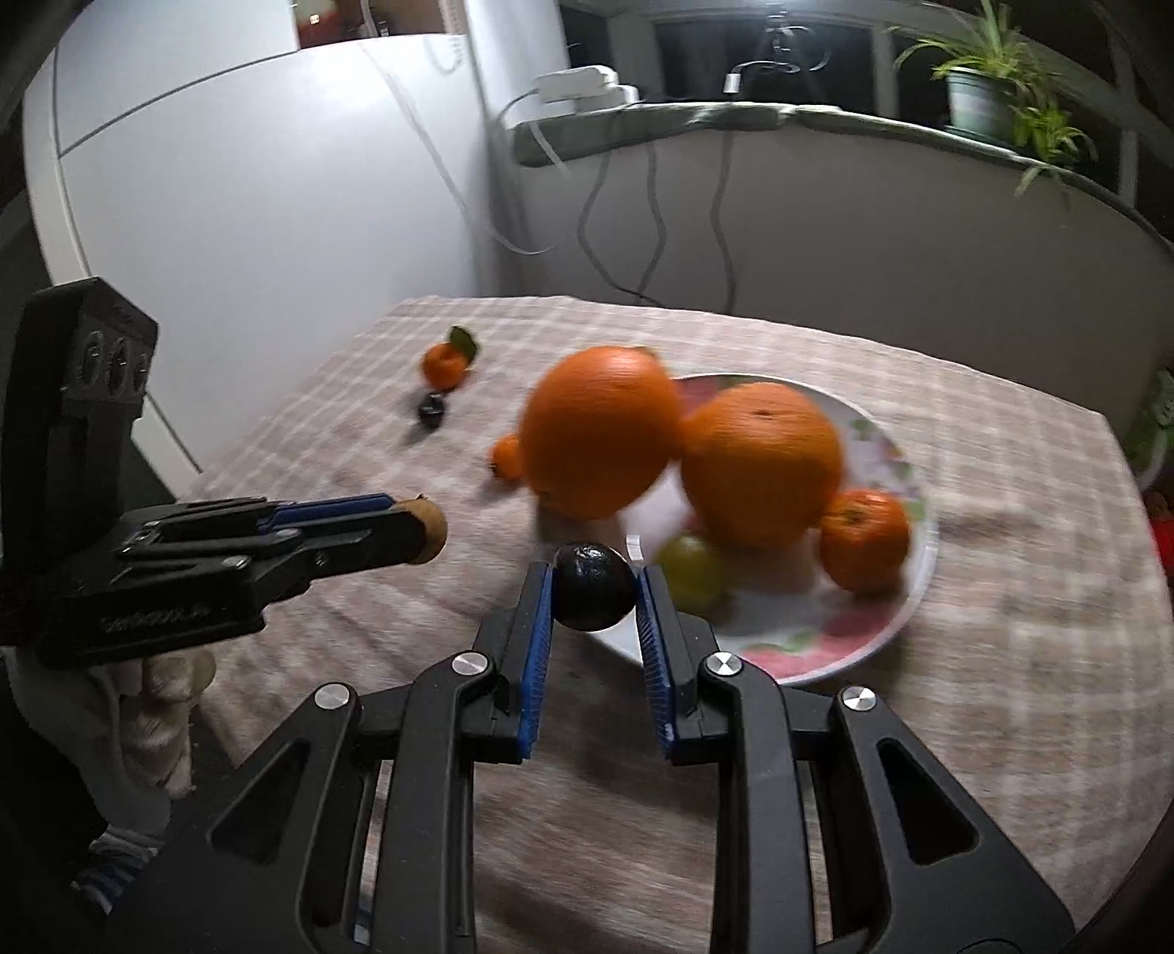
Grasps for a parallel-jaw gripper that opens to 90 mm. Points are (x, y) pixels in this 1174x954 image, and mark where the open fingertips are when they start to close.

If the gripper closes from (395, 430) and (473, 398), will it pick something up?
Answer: Yes

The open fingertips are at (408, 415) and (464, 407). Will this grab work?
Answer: Yes

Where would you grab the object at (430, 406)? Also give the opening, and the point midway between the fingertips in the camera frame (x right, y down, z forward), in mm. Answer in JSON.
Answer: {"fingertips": [[406, 427], [460, 402]], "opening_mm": 43, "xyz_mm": [-113, -36, 314]}

